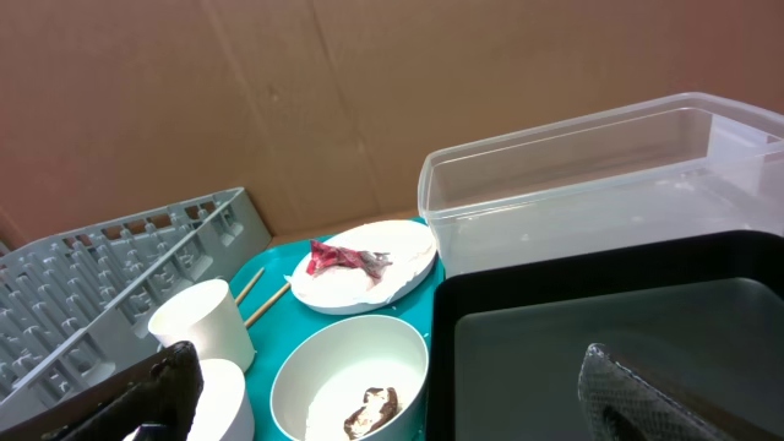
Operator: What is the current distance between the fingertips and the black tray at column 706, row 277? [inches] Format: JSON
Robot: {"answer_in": 14.1}
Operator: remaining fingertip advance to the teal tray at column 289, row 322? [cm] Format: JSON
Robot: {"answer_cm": 28.8}
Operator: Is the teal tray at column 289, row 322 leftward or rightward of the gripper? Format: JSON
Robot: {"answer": "left"}
